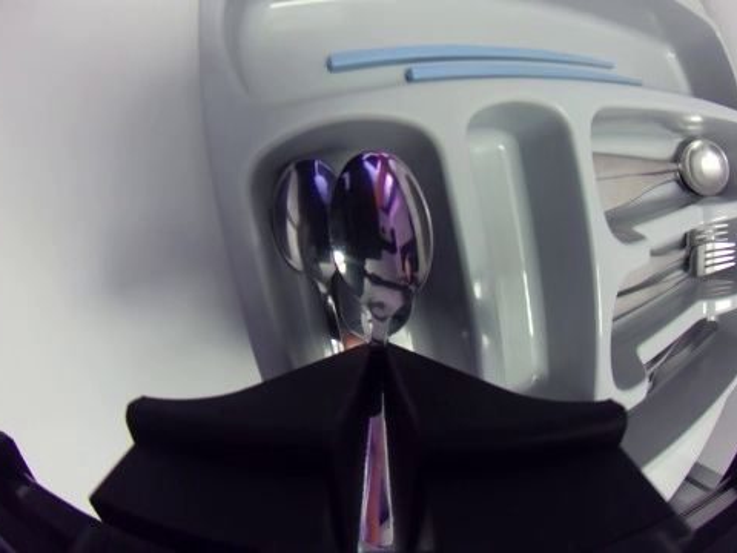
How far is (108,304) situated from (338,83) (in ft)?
0.43

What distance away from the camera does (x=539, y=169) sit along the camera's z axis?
0.386 ft

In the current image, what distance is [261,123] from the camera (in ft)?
0.30

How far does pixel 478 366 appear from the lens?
107mm

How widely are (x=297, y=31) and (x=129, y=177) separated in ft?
0.30

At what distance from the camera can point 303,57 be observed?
0.12 m

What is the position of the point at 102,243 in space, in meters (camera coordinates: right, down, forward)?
(-0.111, -0.012, 0.114)

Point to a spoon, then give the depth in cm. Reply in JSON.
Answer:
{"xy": [384, 231], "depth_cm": 8.5}

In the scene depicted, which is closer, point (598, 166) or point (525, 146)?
point (525, 146)

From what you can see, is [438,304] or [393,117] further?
[438,304]

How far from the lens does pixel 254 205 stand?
97 mm

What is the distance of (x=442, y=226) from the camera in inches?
4.18

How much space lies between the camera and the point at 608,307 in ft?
0.36

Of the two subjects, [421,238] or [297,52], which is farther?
[297,52]

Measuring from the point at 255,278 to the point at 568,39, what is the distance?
0.676ft

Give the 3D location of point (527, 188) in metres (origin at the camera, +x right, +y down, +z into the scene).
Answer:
(0.064, -0.035, 0.127)

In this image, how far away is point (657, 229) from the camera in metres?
0.14
